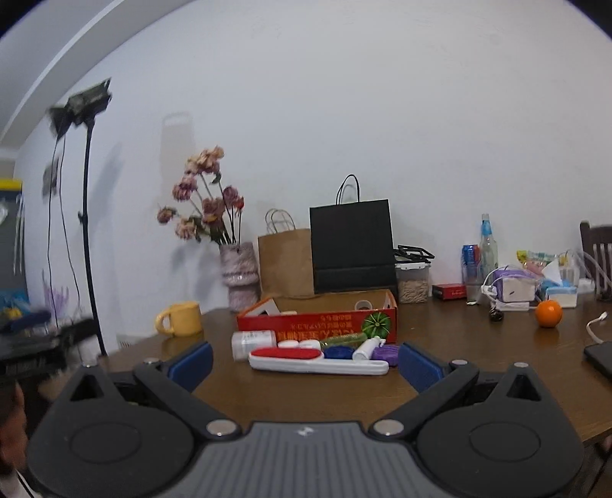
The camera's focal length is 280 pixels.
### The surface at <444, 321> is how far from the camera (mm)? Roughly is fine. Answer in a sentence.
It's 611 mm away.

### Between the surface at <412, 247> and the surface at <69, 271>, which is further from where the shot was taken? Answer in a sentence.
I'd go with the surface at <69, 271>.

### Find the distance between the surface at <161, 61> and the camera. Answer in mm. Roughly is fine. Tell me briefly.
Maybe 1087 mm.

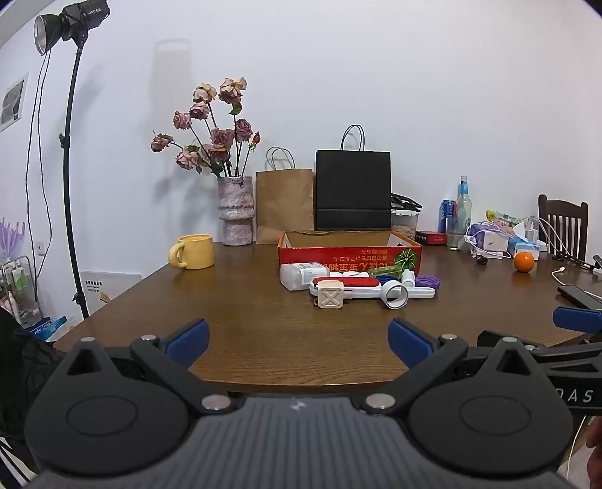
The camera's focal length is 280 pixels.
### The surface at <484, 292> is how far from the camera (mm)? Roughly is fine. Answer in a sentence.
It's 497 mm away.

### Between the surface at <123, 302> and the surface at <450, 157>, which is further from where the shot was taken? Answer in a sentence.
I'd go with the surface at <450, 157>.

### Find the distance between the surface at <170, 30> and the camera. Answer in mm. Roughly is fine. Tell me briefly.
Maybe 871 mm.

